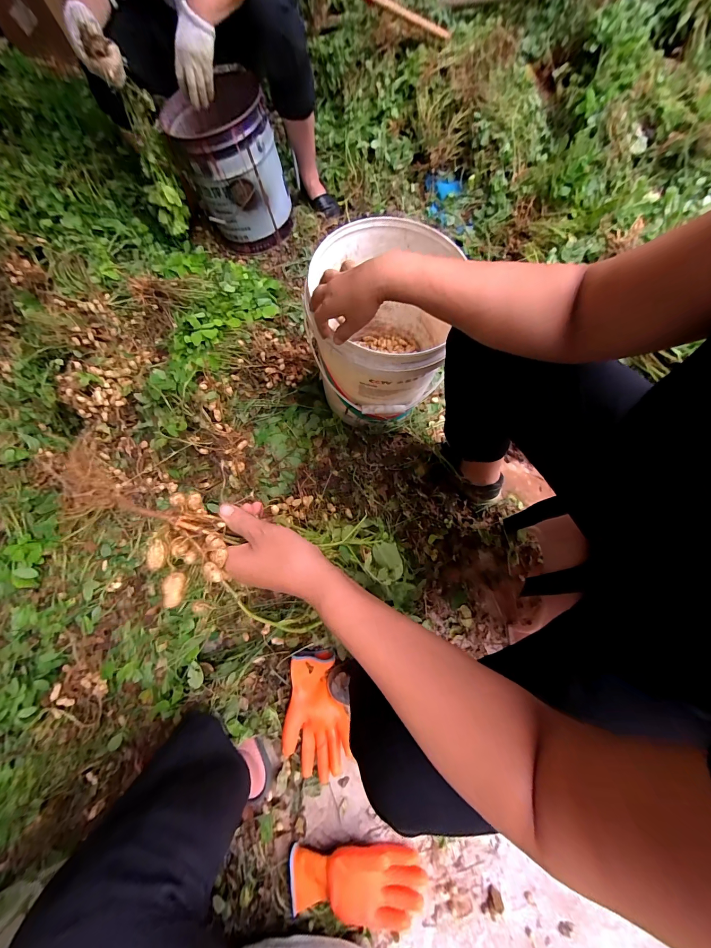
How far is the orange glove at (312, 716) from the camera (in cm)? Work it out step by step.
Opposite edges: (321, 650), (321, 784)
Physical size ≈ 28.7 cm
Size in pixels = 784 - 650 = 134 px
Focal length ≈ 320 px
Distance from the camera = focal length × physical size / size in pixels = 320 × 28.7 / 134 = 68.5 cm
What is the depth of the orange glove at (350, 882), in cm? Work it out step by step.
Opposite edges: (289, 880), (427, 880)
Physical size ≈ 25.1 cm
Size in pixels = 427 - 289 = 138 px
Distance from the camera = focal length × physical size / size in pixels = 320 × 25.1 / 138 = 58.2 cm
